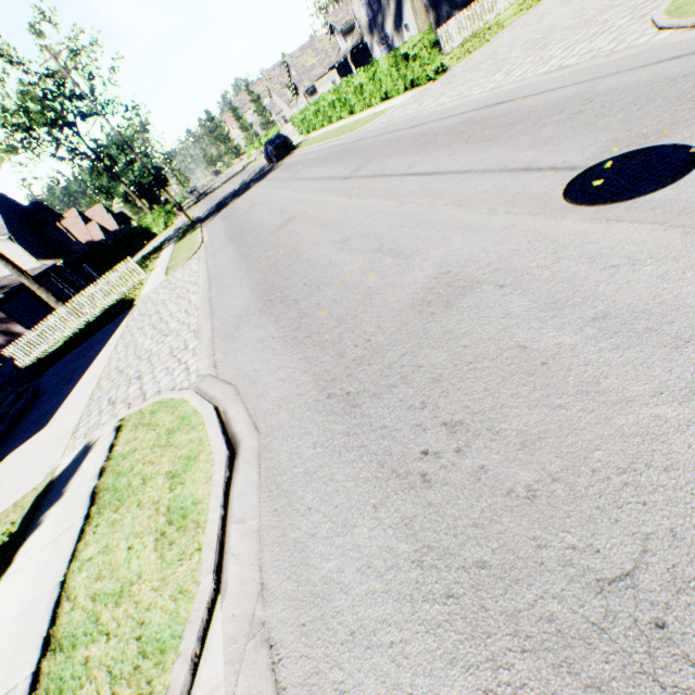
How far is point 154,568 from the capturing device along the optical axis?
3062mm

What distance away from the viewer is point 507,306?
3230 mm

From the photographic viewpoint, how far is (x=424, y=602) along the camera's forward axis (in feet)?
6.34

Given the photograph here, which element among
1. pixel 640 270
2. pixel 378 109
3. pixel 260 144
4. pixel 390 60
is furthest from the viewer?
pixel 260 144

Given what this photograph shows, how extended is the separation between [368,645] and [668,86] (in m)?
7.02

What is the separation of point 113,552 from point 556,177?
6.62 meters

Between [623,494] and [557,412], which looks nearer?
[623,494]

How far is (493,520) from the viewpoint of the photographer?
2.04 meters

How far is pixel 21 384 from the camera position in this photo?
14.2 m

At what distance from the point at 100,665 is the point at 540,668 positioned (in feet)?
10.2

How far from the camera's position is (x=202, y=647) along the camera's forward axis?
239 centimetres

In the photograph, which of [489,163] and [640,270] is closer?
[640,270]

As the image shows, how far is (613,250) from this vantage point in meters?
3.05

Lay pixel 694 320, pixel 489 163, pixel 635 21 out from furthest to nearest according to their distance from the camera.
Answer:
1. pixel 635 21
2. pixel 489 163
3. pixel 694 320

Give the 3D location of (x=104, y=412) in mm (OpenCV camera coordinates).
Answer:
(-4769, 1270, 6828)

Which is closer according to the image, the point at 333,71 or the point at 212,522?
the point at 212,522

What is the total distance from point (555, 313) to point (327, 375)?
2313mm

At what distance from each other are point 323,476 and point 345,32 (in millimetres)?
45832

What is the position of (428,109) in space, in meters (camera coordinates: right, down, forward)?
(2.69, -7.93, 11.56)

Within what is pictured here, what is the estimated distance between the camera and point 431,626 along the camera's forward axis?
6.03 ft

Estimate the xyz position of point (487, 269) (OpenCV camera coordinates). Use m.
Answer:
(1.52, -0.85, 3.80)

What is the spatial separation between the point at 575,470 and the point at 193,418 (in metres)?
4.28

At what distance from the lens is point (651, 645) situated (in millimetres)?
1424
